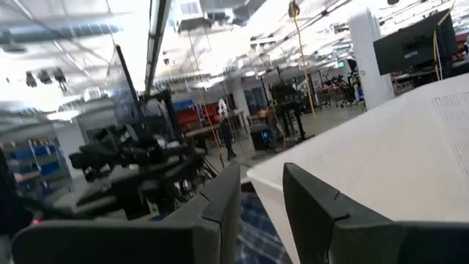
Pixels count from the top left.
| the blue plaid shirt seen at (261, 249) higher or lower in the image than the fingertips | lower |
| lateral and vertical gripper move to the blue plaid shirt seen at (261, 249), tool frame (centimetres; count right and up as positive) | (2.3, -22.3) |
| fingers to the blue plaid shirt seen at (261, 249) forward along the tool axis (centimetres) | 16.5 |
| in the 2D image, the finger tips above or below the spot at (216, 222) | above |
